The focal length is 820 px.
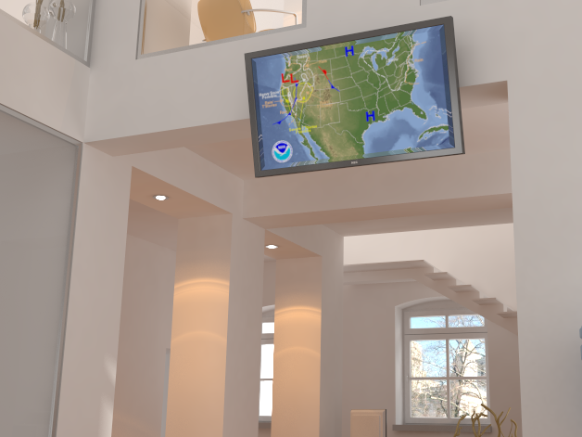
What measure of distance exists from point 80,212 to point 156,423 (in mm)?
5840

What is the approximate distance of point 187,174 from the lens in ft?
24.5

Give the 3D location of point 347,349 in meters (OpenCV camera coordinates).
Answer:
(0.82, 1.87, 11.73)

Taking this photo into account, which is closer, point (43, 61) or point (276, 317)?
point (43, 61)

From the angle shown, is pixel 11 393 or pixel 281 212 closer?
pixel 11 393

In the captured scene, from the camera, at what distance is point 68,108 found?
6078mm

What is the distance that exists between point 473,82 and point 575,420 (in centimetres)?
205

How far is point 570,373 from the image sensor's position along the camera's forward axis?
4.33 m

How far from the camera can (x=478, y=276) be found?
1115cm

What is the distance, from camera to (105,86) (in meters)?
6.24

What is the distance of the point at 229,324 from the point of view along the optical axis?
7.93m

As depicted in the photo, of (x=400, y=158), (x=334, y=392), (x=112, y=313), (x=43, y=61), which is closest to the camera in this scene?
(x=400, y=158)

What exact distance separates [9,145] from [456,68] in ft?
9.73

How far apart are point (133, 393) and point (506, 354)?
16.1ft

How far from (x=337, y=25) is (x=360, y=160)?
101 centimetres

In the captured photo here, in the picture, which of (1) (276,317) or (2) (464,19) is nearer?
(2) (464,19)

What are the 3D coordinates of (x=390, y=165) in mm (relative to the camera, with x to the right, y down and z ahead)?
(946, -501, 7763)

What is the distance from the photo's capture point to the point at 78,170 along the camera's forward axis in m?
6.14

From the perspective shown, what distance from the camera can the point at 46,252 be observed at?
5779mm

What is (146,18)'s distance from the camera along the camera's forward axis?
246 inches

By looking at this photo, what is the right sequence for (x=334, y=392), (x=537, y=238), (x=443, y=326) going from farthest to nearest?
(x=443, y=326), (x=334, y=392), (x=537, y=238)

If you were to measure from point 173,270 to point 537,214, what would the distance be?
26.1ft

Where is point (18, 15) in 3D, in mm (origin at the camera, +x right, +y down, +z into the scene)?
(-1872, -1394, 5718)
